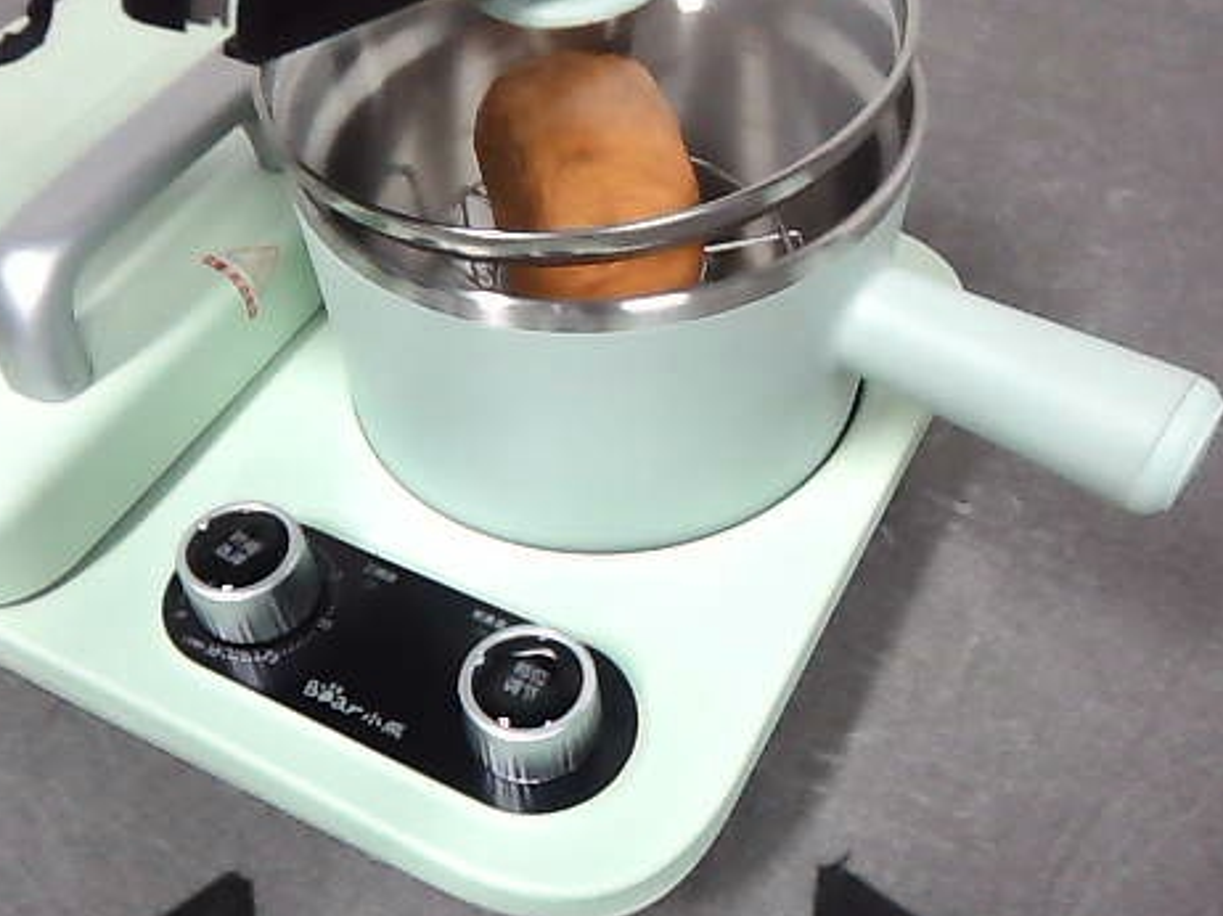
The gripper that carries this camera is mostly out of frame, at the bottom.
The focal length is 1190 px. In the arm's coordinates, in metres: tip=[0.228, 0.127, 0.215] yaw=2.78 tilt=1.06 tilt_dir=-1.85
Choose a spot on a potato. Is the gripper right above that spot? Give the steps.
Potato: at (586, 149)
Going straight down, the gripper lands: below the picture
Offset right in the picture: about 0.005 m
Offset up in the picture: about 0.220 m
Picture right, in the arm's axes = (cos(yaw), sin(yaw)) = (cos(2.78), sin(2.78)) = (-0.935, 0.354)
Picture up, in the arm's axes = (-sin(yaw), cos(yaw)) = (-0.354, -0.935)
Move = offset right * picture right + offset up * picture up = 0.005 * (-0.935, 0.354) + 0.220 * (-0.354, -0.935) = (-0.083, -0.204) m
Target = tip + move = (0.228, 0.127) + (-0.083, -0.204) = (0.145, -0.077) m
Length of the move = sqrt((-0.083)^2 + (-0.204)^2) = 0.220 m
Lined up (within 0.02 m)? 0.220 >= 0.02, so no
